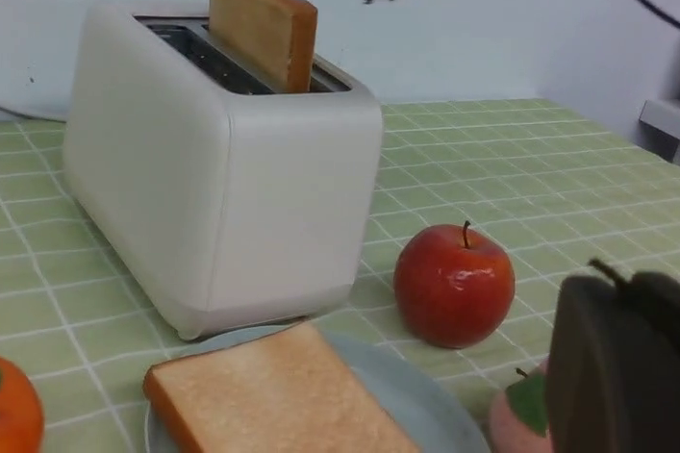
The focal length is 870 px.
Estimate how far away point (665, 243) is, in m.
0.85
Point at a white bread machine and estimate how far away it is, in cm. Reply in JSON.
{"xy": [218, 167], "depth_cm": 47.7}
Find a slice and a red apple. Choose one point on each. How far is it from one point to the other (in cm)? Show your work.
Slice: at (265, 393), depth ≈ 44.4 cm
Red apple: at (453, 278), depth ≈ 56.3 cm
Offset in the image plane ≈ 12.5 cm
Depth offset = 56.3 − 44.4 = 11.9 cm
Total distance = √(offset in the image plane² + depth offset²) = √(12.5² + 11.9²) = 17.3 cm
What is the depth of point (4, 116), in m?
0.78
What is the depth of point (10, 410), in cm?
38.0
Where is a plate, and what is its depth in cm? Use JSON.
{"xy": [423, 408], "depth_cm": 51.0}
